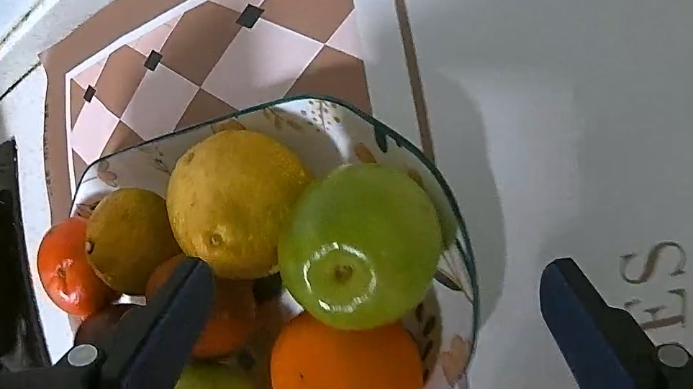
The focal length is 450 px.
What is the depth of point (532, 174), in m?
0.174
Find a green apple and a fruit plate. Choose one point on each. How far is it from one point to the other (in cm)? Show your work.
Green apple: at (360, 247), depth: about 12.4 cm
Fruit plate: at (328, 134), depth: about 18.8 cm
Difference across the image: about 3.7 cm
Depth difference = 18.8 - 12.4 = 6.4 cm
Straight-line distance = sqrt(difference across the image^2 + depth difference^2) = sqrt(3.7^2 + 6.4^2) = 7.4 cm
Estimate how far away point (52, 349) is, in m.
0.330
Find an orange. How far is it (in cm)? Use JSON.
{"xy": [344, 387], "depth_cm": 13.9}
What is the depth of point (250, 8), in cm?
23.2
